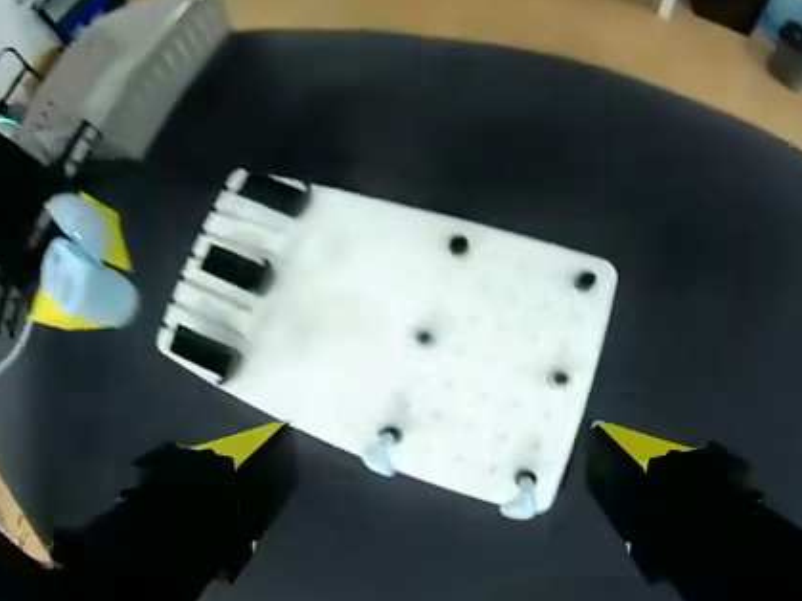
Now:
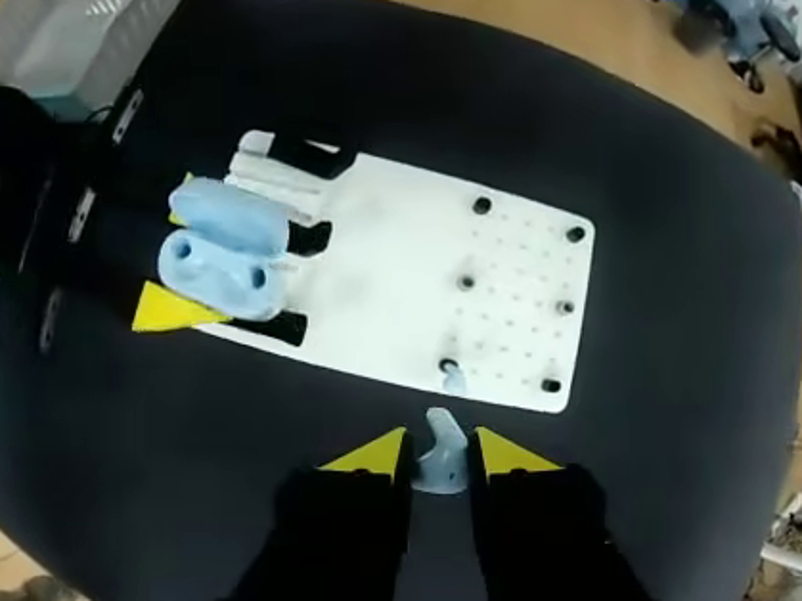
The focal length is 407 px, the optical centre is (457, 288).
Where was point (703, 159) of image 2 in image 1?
[777, 183]
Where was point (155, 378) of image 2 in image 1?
[135, 394]
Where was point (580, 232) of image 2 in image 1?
[591, 279]
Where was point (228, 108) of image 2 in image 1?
[230, 148]
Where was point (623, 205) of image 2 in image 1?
[658, 245]
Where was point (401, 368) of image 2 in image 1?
[340, 428]
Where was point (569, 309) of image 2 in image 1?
[563, 379]
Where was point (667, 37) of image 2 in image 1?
[763, 73]
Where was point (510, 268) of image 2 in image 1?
[489, 324]
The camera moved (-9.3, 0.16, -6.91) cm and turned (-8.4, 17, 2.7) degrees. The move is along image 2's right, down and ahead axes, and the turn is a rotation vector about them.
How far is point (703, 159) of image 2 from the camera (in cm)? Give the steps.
Same point in image 1: (777, 183)
Lens distortion: too large to triangulate
Depth by eye ≈ 37.8 cm
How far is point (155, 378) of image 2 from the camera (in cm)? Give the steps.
Same point in image 1: (135, 394)
Lens distortion: too large to triangulate
Depth by eye ≈ 23.9 cm
